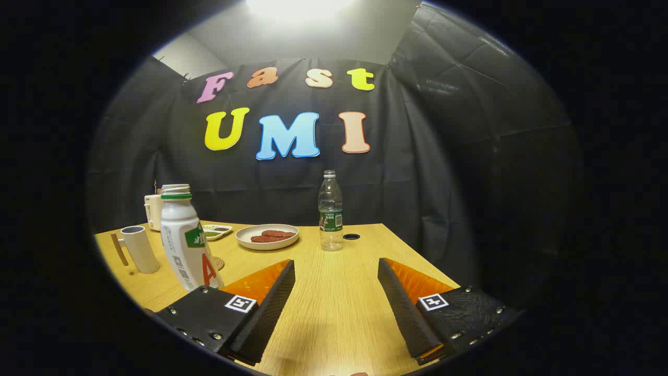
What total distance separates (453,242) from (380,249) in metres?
0.427

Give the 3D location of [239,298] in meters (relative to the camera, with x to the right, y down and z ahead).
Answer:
(-0.054, 0.065, 0.064)

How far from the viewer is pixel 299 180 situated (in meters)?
0.841

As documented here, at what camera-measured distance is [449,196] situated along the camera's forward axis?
617 millimetres

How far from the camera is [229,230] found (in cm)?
50.6

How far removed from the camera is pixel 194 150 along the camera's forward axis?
2.533 feet

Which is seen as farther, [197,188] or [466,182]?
[197,188]

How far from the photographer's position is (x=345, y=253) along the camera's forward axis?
1.259 ft

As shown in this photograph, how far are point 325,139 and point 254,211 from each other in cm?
57.0

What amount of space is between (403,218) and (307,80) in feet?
3.650

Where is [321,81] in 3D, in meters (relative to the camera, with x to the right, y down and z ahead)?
(-0.107, -0.826, 0.862)

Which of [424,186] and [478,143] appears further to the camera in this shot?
[424,186]

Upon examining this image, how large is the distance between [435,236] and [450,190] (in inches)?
9.51

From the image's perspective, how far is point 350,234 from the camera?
539 millimetres

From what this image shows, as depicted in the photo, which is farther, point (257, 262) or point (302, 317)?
point (257, 262)

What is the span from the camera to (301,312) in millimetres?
160

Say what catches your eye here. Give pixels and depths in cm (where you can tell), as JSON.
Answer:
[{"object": "cream appliance", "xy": [153, 211]}, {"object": "plate", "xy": [267, 237], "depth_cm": 45.5}, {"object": "white cup", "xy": [139, 250]}, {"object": "clear water bottle", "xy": [330, 211]}, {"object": "wooden table", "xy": [339, 313], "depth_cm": 15.9}, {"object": "small dish", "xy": [217, 230], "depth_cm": 48.7}]

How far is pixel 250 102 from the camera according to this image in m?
0.813
